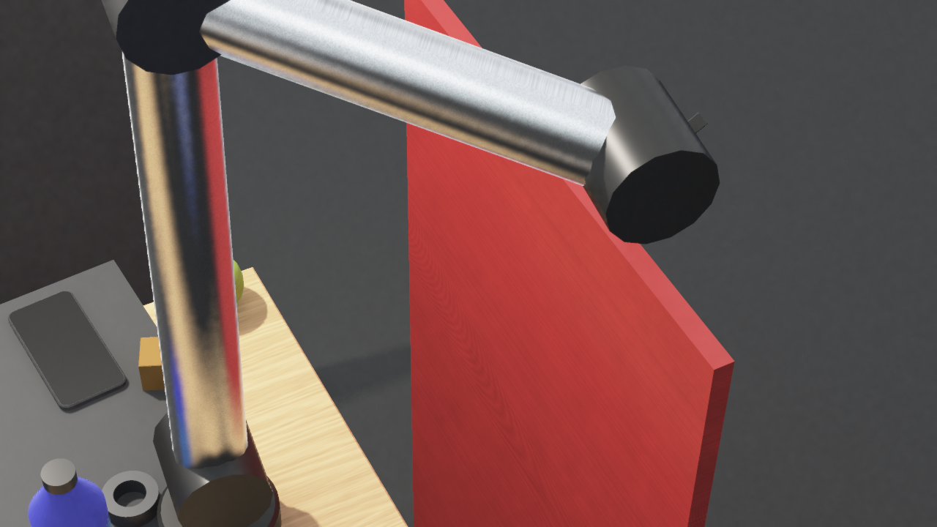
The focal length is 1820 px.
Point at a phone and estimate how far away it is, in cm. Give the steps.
Location: (66, 350)
Edges: (35, 368), (96, 332)
Size in the image = √((96 - 35)² + (368 - 332)²) = 71 px
Real size ≈ 7.4 cm
Depth = focal length · real size / size in the image = 1820 · 7.4 / 71 = 189.7 cm
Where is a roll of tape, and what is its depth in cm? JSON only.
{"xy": [129, 485], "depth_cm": 178.2}
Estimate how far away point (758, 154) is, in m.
3.06
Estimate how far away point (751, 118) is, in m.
3.12
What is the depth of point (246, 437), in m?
1.66
